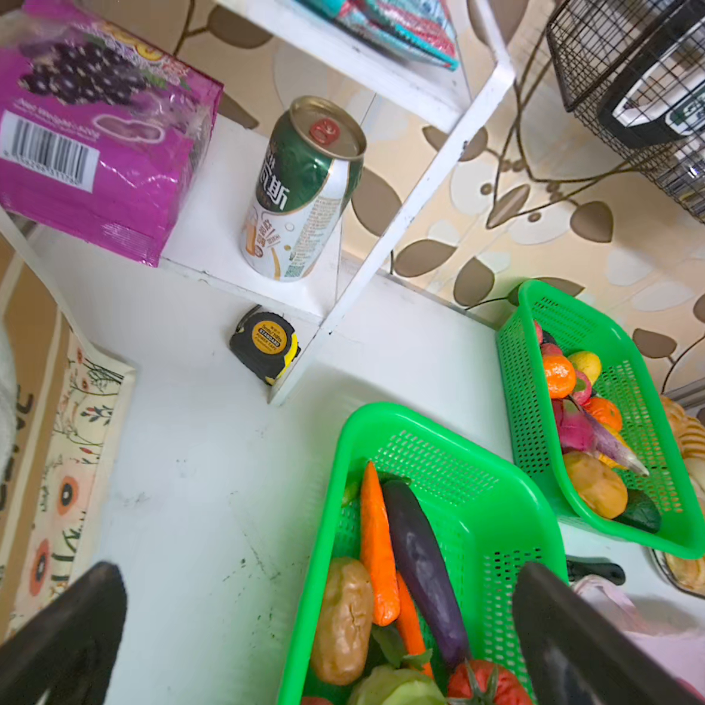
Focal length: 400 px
Measured horizontally, which side edge of the photo is a shorter distance from the shiny purple grape-print packet seen at (83, 142): right or left?
Options: right | left
left
With the camera held level facing south, which way from centre lies the shiny purple grape-print packet seen at (83, 142), east or west?
Options: east | west
east
